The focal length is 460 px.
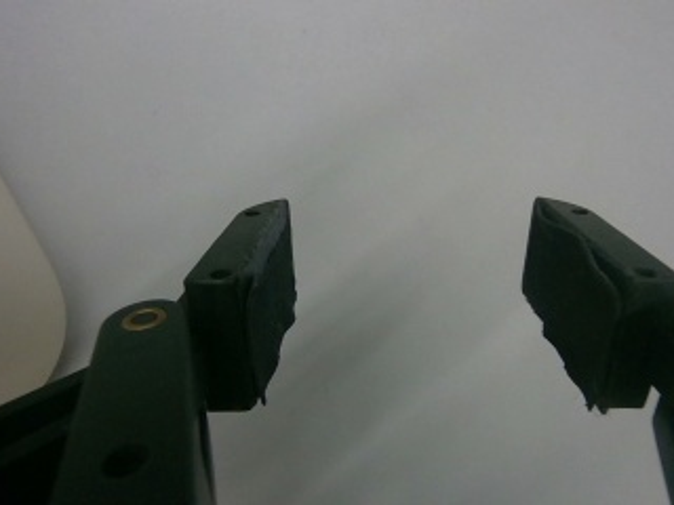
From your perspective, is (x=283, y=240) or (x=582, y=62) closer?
(x=283, y=240)

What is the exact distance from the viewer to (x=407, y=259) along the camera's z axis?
0.162 m

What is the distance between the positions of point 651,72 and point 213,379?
0.215m

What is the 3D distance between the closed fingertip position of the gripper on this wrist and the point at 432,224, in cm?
5.8

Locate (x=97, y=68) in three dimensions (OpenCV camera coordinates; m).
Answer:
(-0.088, -0.068, 0.177)

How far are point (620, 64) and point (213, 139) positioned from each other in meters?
0.173

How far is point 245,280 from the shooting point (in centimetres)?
7.9

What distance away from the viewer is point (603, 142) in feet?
0.579

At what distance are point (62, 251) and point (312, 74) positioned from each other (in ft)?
0.357

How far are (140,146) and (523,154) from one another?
14.3 centimetres

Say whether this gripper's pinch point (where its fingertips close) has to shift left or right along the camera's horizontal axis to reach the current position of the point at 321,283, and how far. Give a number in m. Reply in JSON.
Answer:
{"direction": "left", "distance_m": 0.025}

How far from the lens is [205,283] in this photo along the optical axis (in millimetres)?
77

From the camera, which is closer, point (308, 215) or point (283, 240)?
point (283, 240)

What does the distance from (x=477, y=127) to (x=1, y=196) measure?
169 millimetres

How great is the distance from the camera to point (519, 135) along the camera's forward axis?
0.176 metres

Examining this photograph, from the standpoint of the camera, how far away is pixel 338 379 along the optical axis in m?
0.151

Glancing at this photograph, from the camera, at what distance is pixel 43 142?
0.169 meters

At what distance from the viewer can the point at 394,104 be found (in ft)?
0.583

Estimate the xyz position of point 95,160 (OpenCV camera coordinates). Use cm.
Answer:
(-8.4, -3.2, 16.8)

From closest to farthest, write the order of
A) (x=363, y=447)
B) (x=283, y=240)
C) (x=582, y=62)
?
(x=283, y=240), (x=363, y=447), (x=582, y=62)

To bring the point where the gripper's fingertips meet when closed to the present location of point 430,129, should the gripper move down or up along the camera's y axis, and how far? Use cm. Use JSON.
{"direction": "up", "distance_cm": 5.0}

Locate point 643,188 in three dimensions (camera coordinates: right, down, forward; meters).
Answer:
(0.123, -0.026, 0.172)

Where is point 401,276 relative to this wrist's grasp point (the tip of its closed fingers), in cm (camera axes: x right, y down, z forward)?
(0.3, 0.7, 5.0)

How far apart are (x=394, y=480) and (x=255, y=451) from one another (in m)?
0.045

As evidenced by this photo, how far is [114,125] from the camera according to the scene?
0.563 ft

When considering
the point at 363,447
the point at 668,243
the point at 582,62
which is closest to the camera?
the point at 363,447

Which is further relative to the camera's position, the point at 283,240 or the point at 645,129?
the point at 645,129
